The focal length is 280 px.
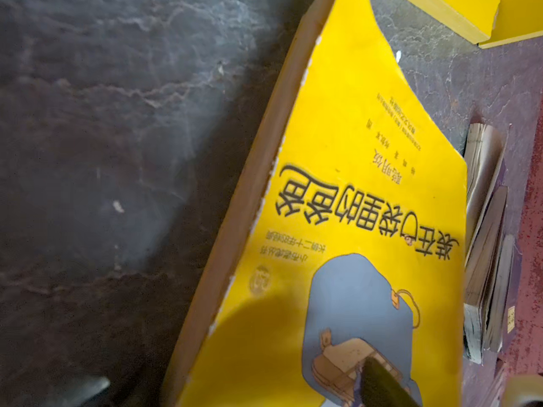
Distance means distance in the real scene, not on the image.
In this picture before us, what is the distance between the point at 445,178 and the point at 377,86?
0.090 metres

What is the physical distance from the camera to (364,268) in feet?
0.432

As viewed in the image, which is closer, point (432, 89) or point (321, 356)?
point (321, 356)

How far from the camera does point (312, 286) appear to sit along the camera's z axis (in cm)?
11.1

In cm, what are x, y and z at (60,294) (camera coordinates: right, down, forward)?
(-5.7, 2.3, 7.4)

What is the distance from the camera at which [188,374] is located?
82 mm

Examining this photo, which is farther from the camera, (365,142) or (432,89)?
(432,89)

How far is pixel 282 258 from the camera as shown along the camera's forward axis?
101mm

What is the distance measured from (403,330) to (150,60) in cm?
16.5

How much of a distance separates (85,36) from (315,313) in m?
0.111

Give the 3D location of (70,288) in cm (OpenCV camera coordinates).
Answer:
(-5.6, 2.2, 7.6)

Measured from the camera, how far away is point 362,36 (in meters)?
0.120

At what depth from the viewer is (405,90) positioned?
0.479 ft

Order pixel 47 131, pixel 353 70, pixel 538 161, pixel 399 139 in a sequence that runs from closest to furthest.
pixel 47 131 → pixel 353 70 → pixel 399 139 → pixel 538 161

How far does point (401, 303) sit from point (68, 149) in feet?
0.524

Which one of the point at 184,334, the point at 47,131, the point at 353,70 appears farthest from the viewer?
the point at 353,70

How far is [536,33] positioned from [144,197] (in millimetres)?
303

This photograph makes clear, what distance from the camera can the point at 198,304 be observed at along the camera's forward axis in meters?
0.095

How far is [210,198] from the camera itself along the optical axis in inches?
3.98

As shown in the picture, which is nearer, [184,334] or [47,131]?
[47,131]

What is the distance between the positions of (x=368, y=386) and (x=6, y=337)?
0.328 ft

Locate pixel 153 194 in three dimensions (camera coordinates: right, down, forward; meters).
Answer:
(-0.037, -0.003, 0.088)

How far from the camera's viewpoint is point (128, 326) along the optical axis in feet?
0.285
